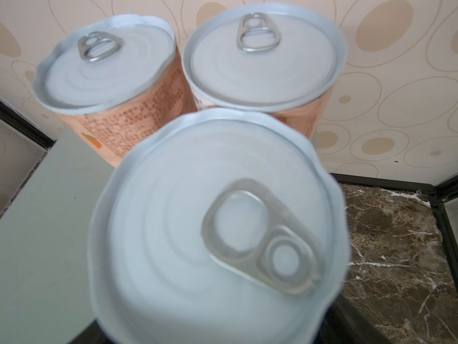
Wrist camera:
The gripper must shift which way to line up with the pale-lidded can near <110, 80>, left or right? Confirmed: left.
Along the gripper frame's vertical axis, how far is the pale-lidded can near <110, 80> from where the gripper points? Nudge it 8.2 cm up.
How far forward, along the gripper's axis, is the pale-lidded can near <110, 80> from the tips of the jaws? Roughly 4.2 cm ahead of the tips.
